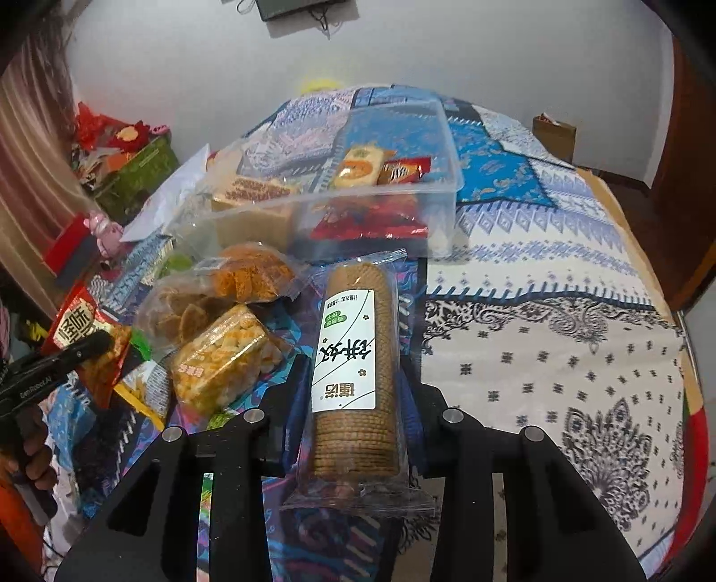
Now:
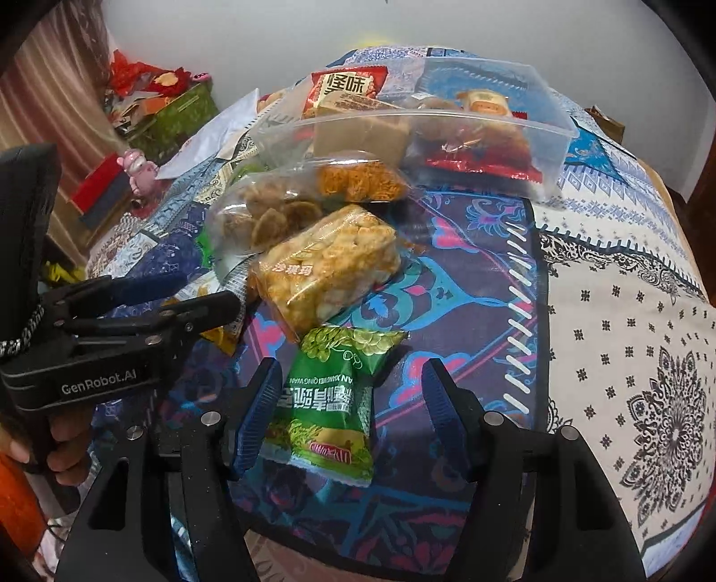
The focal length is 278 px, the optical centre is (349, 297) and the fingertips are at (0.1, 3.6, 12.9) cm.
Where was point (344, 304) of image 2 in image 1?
[237, 393]
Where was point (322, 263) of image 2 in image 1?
[209, 366]
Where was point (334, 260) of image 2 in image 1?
[218, 364]
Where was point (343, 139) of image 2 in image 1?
[239, 232]
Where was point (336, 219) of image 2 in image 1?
[226, 320]
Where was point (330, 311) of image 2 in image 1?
[227, 400]
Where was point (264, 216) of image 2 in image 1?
[186, 312]
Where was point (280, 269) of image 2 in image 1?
[183, 370]
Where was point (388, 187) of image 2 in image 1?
[269, 285]
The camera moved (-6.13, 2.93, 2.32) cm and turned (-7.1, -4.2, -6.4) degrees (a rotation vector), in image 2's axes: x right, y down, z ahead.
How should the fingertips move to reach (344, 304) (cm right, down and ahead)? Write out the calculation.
In image 1: (237, 393)
Lens distortion: too large to triangulate
Depth by eye ~ 14.3 cm
Right of the camera = (x - centre x) * depth / focal length = (344 - 349) * 14.3 / 278 = -0.3 cm
Down from the camera = (y - centre y) * depth / focal length = (304 - 297) * 14.3 / 278 = 0.4 cm
From the fingertips = (right, down, depth) - fingertips = (-0.3, 0.4, 14.3) - (0.1, 3.6, 12.9) = (-0.4, -3.2, 1.4) cm
Between the fingers? no
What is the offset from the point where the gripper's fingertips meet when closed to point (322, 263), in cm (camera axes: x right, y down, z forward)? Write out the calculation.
In image 1: (209, 366)
Lens distortion: too large to triangulate
Depth by eye ~ 13.1 cm
Right of the camera = (x - centre x) * depth / focal length = (322 - 349) * 13.1 / 278 = -1.3 cm
Down from the camera = (y - centre y) * depth / focal length = (263 - 297) * 13.1 / 278 = -1.6 cm
From the fingertips = (right, down, depth) - fingertips = (-1.3, -1.6, 13.1) - (0.1, 3.6, 12.9) = (-1.4, -5.2, 0.2) cm
Between the fingers? no
